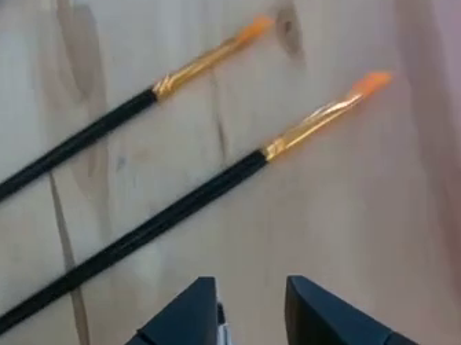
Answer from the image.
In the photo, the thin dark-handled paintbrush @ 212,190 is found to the left of the gripper.
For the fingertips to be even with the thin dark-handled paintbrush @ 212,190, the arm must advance 40mm.
